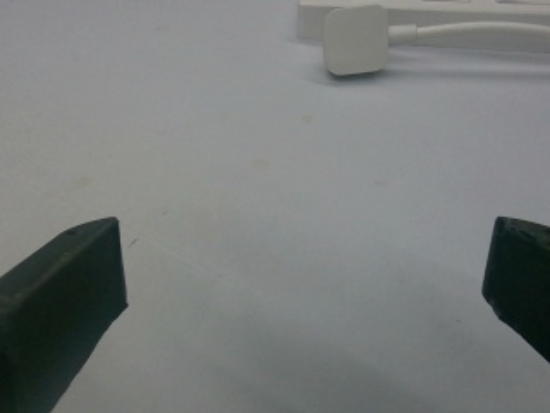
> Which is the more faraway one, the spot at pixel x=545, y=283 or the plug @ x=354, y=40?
The plug @ x=354, y=40.
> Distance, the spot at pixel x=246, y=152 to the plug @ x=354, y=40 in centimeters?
Around 9.3 cm.
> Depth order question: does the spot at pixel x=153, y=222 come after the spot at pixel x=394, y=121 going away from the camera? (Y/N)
N.
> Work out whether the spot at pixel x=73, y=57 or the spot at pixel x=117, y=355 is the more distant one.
The spot at pixel x=73, y=57.
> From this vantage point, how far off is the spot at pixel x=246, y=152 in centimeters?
Around 19.4 cm.
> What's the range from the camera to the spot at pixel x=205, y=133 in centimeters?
Around 20.6 cm.
